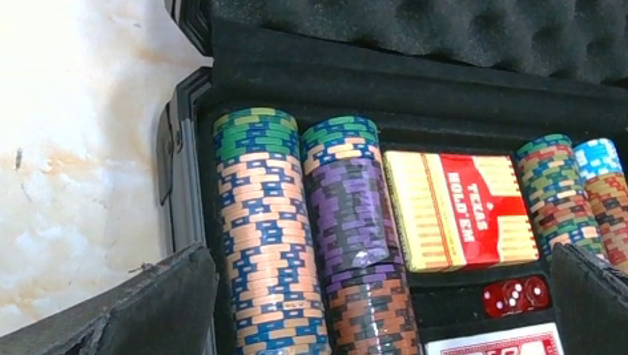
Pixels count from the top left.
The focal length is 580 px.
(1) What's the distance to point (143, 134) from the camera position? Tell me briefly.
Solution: The camera is separated from point (143, 134) by 0.281 metres.
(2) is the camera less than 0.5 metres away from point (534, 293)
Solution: Yes.
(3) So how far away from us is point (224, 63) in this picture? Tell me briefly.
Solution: The image puts point (224, 63) at a depth of 0.246 metres.
